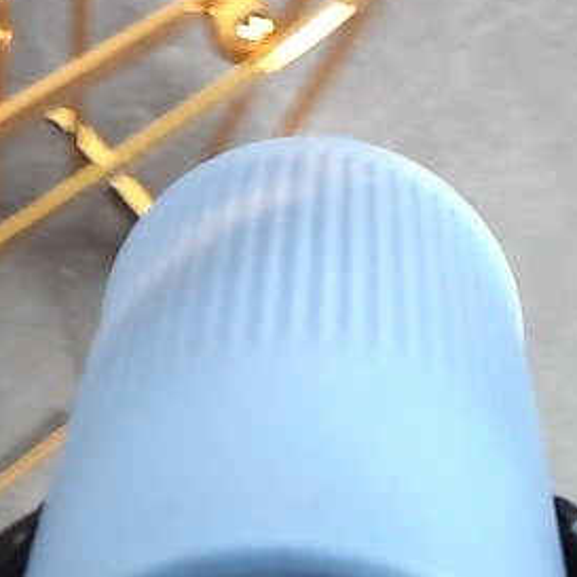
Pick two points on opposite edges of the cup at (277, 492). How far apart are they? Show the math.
True size ≈ 5.6 cm
Edge pixels: (49, 492), (550, 492)
Size in the image = 550 - 49 = 501 px
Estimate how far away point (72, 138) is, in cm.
30.4
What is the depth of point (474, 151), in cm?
34.2
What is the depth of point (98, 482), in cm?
9.7
